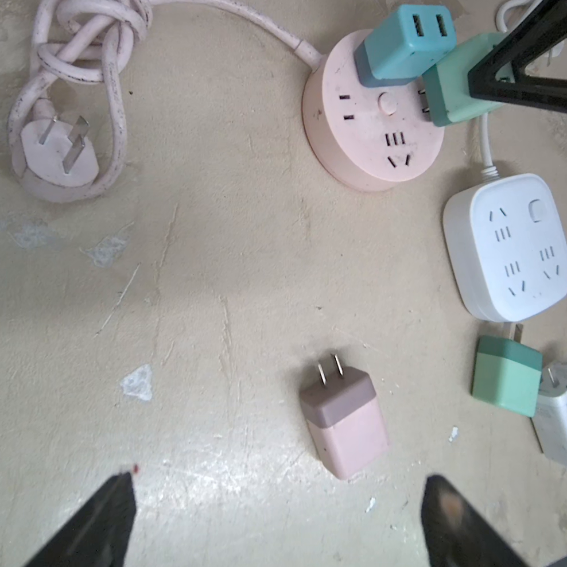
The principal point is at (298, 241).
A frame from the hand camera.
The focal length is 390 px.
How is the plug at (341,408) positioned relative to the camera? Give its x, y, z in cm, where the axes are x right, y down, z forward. (3.6, 9.4, 22.2)
